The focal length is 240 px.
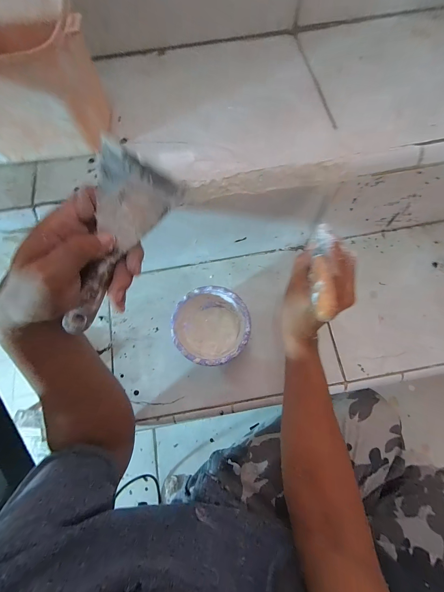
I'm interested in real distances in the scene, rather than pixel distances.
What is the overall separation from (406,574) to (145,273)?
60.7 centimetres

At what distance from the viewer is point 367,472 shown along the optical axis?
0.396 m

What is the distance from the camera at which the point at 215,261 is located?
48.3 centimetres

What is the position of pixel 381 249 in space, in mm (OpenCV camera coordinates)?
(318, -92, 472)

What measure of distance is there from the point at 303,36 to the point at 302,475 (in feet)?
2.134

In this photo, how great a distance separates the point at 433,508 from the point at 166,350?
0.504 m

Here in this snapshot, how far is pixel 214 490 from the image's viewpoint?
0.423m

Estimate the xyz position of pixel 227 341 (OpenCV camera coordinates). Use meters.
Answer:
(0.010, 0.080, 0.418)

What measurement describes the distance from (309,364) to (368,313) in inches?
8.58

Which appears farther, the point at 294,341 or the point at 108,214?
the point at 294,341

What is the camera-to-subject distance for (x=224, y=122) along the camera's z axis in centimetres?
32.7

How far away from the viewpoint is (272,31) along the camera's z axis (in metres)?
0.379

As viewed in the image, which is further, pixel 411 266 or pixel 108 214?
pixel 411 266

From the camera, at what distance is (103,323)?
0.451 metres

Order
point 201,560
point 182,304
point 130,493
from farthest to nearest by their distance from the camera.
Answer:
point 130,493 → point 182,304 → point 201,560

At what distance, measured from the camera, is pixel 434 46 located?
35.9cm

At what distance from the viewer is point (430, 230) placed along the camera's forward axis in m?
0.493

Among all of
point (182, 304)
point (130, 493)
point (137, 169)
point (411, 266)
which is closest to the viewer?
point (137, 169)

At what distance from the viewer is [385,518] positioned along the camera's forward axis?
0.398 meters

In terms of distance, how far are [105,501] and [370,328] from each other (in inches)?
18.38

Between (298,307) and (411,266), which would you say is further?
(411,266)

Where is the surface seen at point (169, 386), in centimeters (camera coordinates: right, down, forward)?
(-9.3, 16.0, 42.0)

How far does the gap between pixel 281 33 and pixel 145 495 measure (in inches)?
36.46
